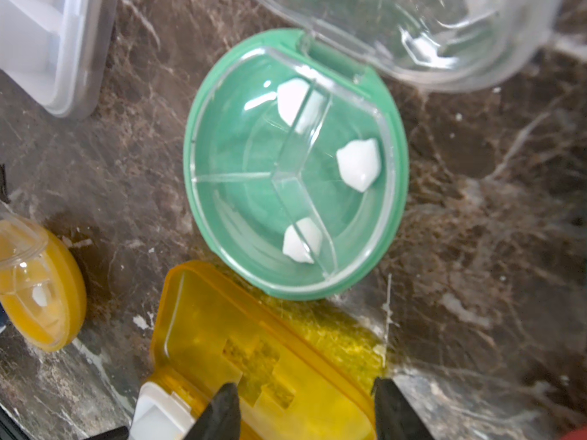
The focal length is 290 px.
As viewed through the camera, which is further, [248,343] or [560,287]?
[248,343]

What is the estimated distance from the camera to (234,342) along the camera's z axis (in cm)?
13.4

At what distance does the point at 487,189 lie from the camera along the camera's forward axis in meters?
0.080

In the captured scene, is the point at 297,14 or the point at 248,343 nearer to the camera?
the point at 297,14

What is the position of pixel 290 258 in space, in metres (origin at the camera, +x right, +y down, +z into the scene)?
(-0.001, 0.013, 0.102)

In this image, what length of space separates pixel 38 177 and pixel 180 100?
115mm

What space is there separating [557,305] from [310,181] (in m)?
0.080

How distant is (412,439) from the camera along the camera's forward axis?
0.066m

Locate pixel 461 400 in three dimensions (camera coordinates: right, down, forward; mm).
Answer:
(58, 58, 95)

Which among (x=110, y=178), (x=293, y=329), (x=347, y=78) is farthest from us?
(x=110, y=178)

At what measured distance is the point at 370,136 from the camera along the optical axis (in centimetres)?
8.2

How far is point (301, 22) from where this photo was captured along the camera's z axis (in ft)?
0.307

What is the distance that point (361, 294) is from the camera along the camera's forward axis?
0.103 meters

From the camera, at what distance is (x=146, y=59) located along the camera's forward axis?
0.403ft

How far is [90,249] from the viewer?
0.167m

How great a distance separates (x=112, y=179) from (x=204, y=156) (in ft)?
0.242

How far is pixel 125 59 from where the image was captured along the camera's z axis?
0.418 ft

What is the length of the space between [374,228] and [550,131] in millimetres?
50

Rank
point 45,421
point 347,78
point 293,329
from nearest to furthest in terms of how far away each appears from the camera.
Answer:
point 347,78 → point 293,329 → point 45,421

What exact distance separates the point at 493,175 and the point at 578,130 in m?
0.020

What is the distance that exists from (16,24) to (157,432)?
0.180 meters

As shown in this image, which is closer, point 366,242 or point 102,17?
point 366,242

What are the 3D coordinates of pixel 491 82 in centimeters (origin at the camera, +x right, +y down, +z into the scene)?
(5.3, -3.4, 7.6)
